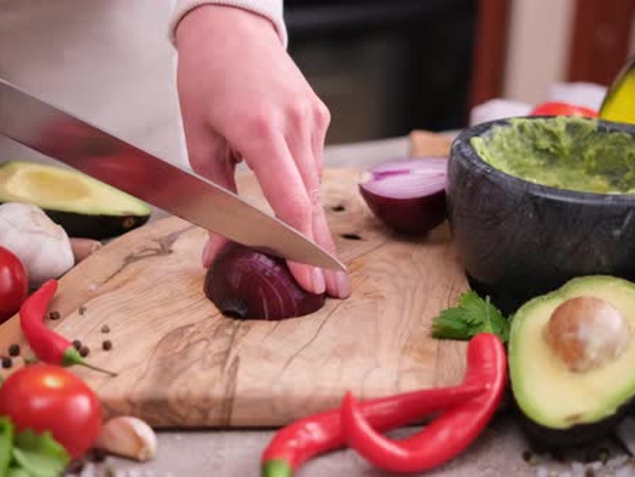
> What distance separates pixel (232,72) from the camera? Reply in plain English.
About 0.733 m from the camera.
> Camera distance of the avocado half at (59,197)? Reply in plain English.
It's 0.849 m away.
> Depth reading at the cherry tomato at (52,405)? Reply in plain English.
0.624 m.
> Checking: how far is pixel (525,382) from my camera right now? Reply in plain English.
Somewhere near 0.652 m.
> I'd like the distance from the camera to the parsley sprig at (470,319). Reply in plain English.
0.713 m from the camera.
